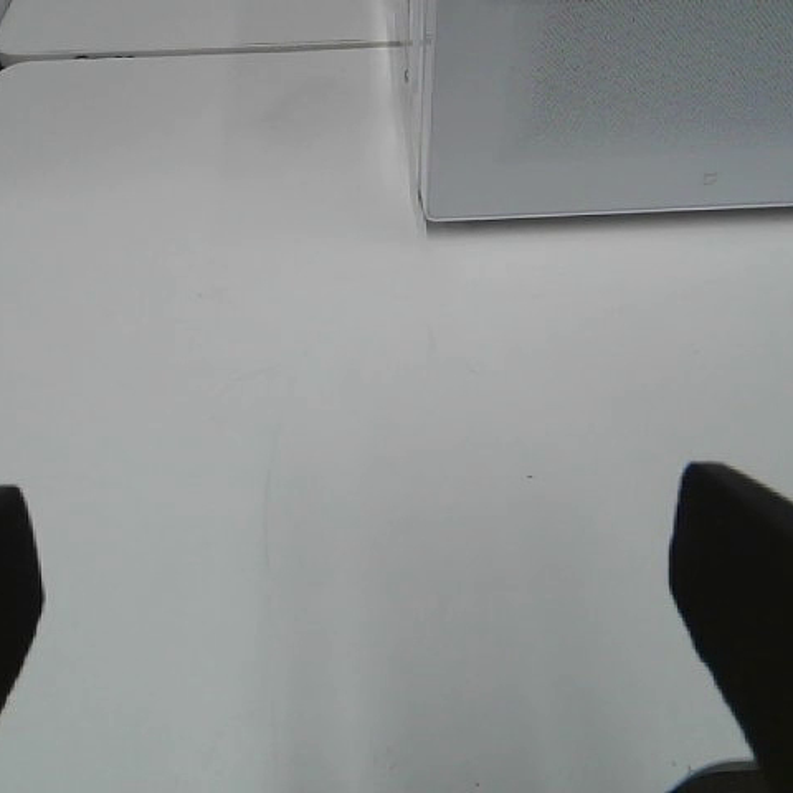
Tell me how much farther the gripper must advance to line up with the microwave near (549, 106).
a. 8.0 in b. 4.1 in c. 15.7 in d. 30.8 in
c. 15.7 in

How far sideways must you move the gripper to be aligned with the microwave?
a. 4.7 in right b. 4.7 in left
a. 4.7 in right

